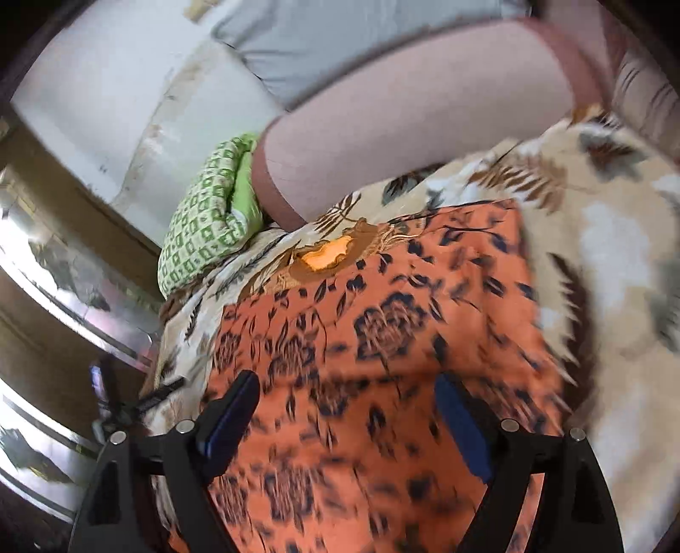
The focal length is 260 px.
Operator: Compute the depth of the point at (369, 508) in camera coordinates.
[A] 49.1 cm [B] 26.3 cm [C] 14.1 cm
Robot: [C] 14.1 cm
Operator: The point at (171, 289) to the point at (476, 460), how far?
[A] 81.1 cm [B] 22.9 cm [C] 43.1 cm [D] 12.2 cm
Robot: [A] 81.1 cm
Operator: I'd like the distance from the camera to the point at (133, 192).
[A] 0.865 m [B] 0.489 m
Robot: [A] 0.865 m
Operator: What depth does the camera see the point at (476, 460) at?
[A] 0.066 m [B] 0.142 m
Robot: [A] 0.066 m
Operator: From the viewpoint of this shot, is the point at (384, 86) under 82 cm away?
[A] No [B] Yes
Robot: [B] Yes
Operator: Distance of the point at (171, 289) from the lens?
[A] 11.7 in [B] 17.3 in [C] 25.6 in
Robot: [C] 25.6 in
